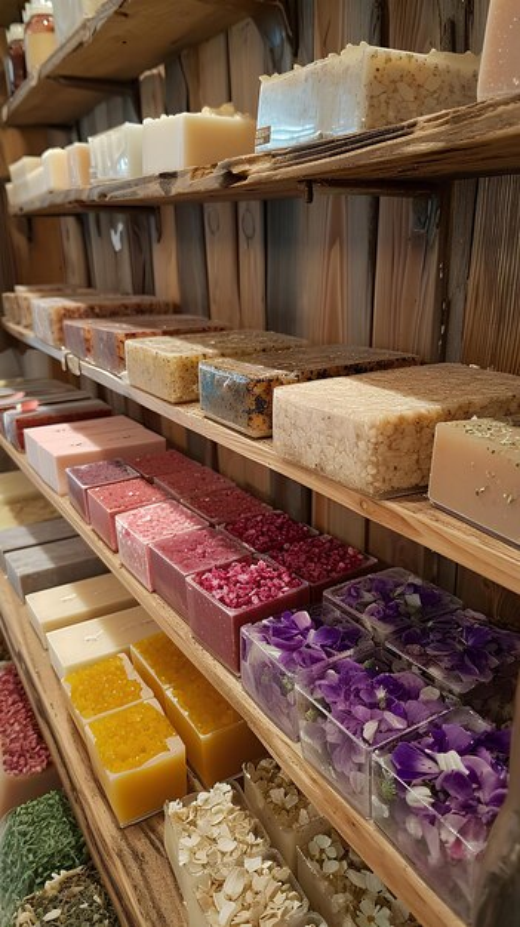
Q1. Edge to edge, how wide is the yellow soap bar near (137, 760) (mm)? Just the number.
A1. 68

Q2. Checking: how far is the beige soap bar near (185, 357) from my camera right now (mm)? Just the number.
A2. 676

Q3. What gripper opening do I need for the pink soap bar near (239, 601) (mm)? Just the number.
A3. 73

Q4. Can you tell me which is farther away, the marbled soap bar near (274, 370) or the wrapped soap block near (360, 92)?
A4. marbled soap bar

